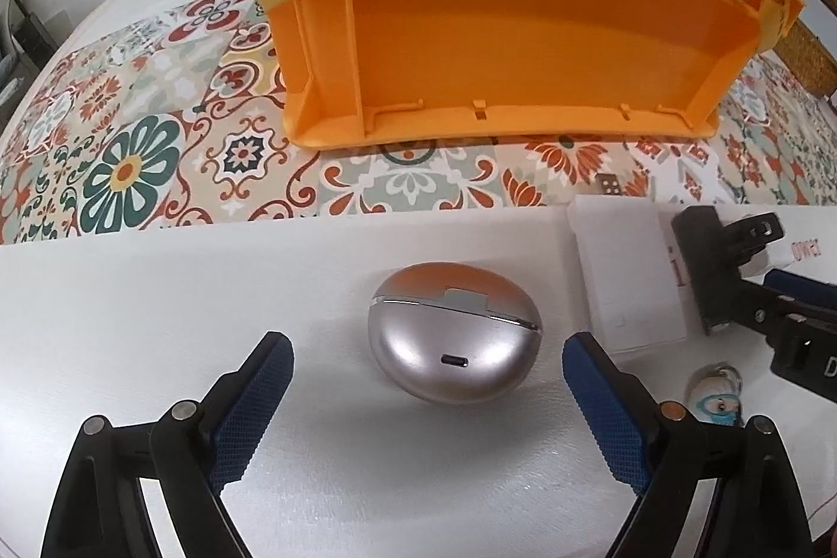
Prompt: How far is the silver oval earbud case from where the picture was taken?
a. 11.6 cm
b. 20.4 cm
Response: a

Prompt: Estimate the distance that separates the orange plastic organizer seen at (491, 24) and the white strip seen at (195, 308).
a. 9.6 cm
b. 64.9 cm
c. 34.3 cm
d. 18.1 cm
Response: d

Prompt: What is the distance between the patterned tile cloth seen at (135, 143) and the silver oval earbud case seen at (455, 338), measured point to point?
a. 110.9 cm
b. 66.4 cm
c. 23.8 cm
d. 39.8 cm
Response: c

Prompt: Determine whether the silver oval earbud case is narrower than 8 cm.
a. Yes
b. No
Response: a

